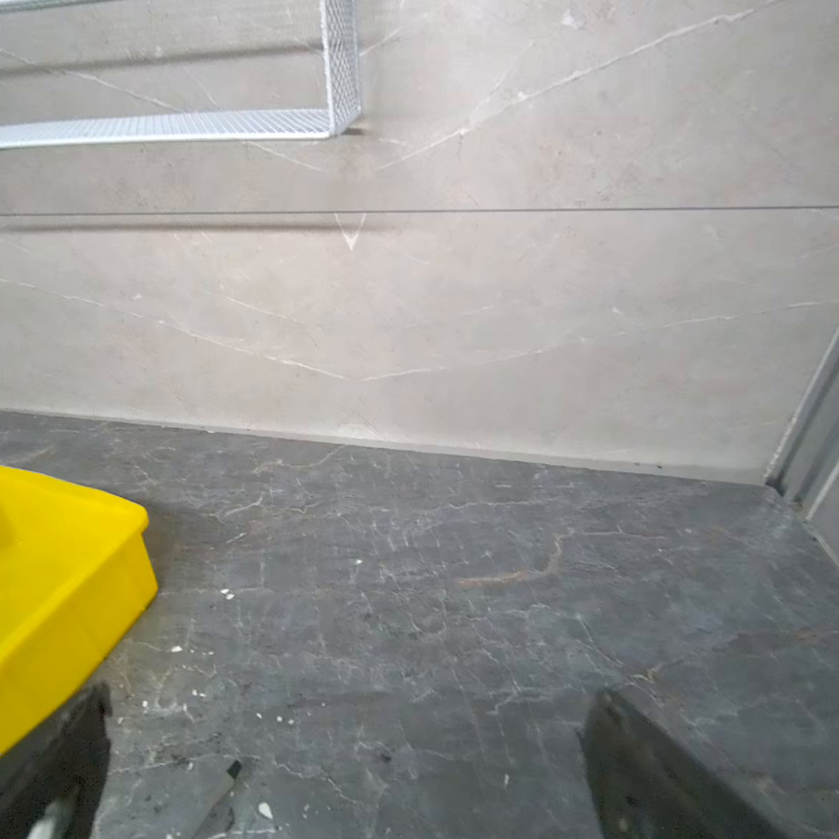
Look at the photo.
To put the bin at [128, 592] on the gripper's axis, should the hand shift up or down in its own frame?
down
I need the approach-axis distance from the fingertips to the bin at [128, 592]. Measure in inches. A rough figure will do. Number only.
8
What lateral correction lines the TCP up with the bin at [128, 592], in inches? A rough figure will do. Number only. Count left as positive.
+6
